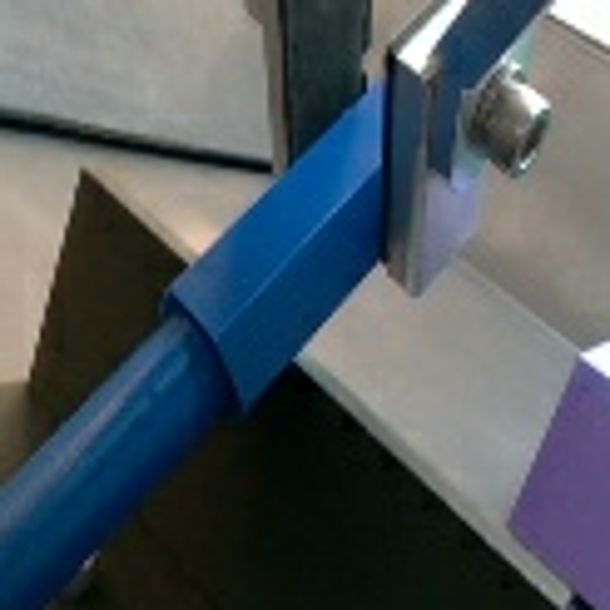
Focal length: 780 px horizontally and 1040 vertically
depth reading for pixel [533, 190]: 21.5 inches
pixel [290, 339] to pixel [533, 190] straight line: 17.7 inches
farthest of pixel [448, 409] and pixel [483, 488]: pixel [448, 409]
sensor-to-pixel [121, 463] distance: 4.9 inches
pixel [473, 121] ↔ pixel [483, 488] distance: 7.1 inches
pixel [290, 339] camera range: 5.2 inches
